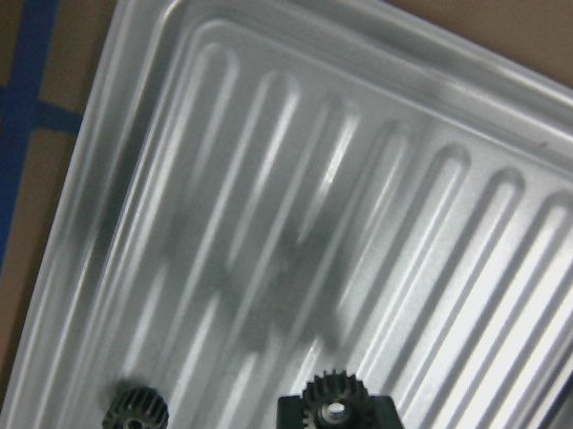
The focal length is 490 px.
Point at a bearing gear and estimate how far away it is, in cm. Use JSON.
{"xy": [337, 411], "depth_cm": 15.1}
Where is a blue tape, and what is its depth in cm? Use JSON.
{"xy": [20, 94], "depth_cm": 15.5}
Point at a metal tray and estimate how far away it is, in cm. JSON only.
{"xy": [314, 186], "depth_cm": 16.2}
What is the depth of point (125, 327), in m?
0.174
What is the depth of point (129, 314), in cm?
17.2
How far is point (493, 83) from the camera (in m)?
0.153
